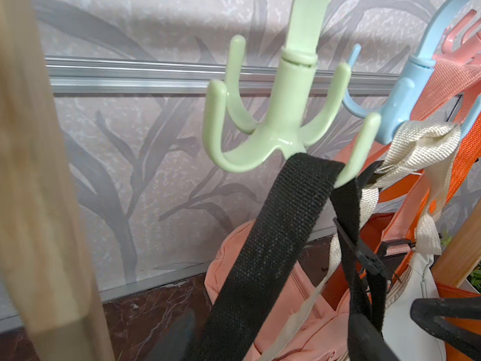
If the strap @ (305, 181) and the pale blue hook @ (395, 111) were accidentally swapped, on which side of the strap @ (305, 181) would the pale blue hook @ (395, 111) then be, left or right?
Left.
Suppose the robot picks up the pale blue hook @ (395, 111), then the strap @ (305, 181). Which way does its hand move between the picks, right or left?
Left.
